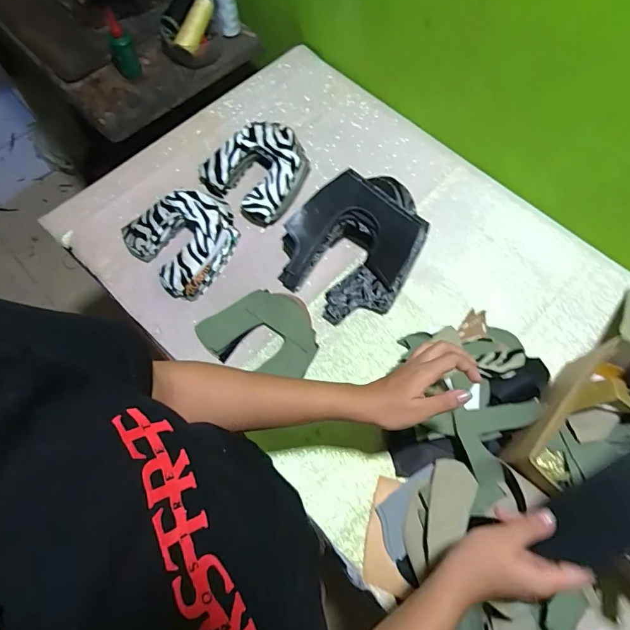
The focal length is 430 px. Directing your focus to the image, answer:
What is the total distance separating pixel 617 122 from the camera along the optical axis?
0.58m

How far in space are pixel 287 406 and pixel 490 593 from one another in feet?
0.77

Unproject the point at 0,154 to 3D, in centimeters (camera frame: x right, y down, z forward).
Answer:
(-124.7, -63.6, 165.4)

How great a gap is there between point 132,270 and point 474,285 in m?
0.54

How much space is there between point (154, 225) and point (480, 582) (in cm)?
61.9

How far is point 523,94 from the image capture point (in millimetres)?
646

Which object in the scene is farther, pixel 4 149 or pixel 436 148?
pixel 4 149

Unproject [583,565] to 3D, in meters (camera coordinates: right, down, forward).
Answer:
(0.225, 0.210, 0.374)

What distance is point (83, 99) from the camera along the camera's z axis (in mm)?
813

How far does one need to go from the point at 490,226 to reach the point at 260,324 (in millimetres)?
413

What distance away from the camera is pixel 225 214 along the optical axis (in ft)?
2.27

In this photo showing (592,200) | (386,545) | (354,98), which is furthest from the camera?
(354,98)

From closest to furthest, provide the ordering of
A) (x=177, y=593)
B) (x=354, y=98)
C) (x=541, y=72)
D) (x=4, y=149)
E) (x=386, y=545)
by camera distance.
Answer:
(x=177, y=593)
(x=386, y=545)
(x=541, y=72)
(x=354, y=98)
(x=4, y=149)

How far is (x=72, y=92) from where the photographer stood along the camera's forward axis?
32.14 inches

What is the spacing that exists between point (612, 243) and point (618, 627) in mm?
513

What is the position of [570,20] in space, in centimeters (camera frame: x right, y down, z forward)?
(31.4, -36.3, 54.3)

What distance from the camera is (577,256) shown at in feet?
2.30

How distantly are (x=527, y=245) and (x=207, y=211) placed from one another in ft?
1.69

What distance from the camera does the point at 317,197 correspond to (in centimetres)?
65.4

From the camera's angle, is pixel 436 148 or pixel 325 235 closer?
pixel 325 235

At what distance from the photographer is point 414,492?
1.773 ft

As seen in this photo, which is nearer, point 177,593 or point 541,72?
point 177,593

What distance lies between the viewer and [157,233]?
67.7cm
